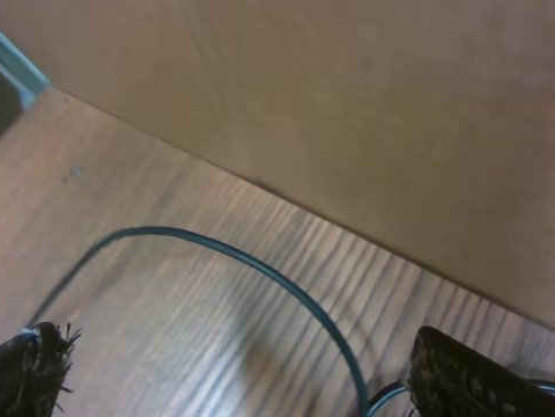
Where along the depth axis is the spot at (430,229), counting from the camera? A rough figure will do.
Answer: 16 cm
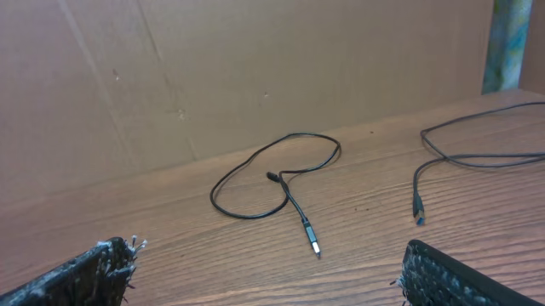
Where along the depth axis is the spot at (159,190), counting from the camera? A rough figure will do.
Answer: 56 cm
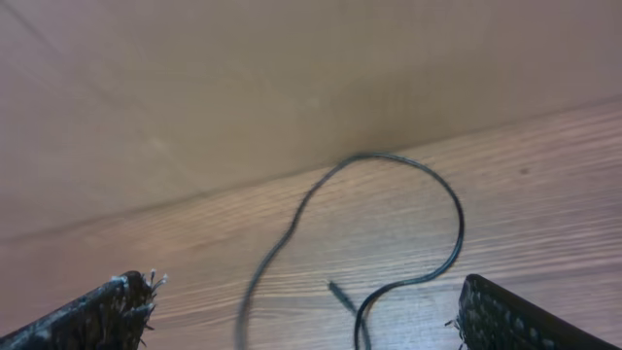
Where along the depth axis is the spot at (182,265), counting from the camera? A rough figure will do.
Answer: 40 cm
